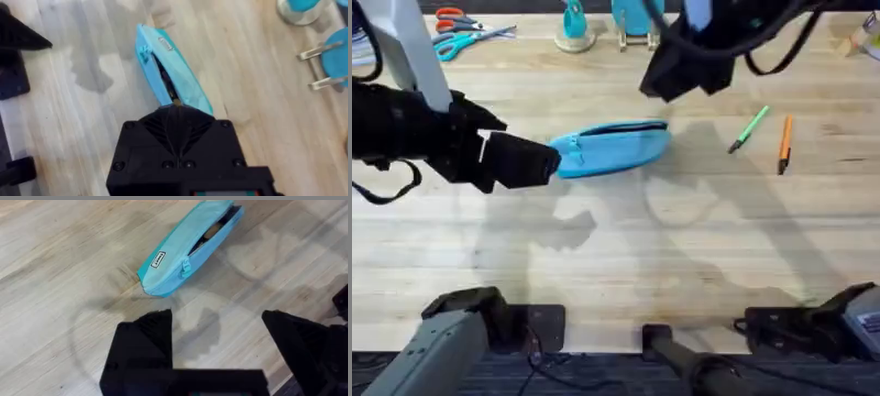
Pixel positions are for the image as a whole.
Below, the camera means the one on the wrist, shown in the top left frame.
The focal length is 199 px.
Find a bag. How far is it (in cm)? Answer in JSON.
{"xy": [179, 76], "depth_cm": 35.1}
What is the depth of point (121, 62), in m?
0.424
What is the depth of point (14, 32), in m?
0.185
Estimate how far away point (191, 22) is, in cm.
43.7
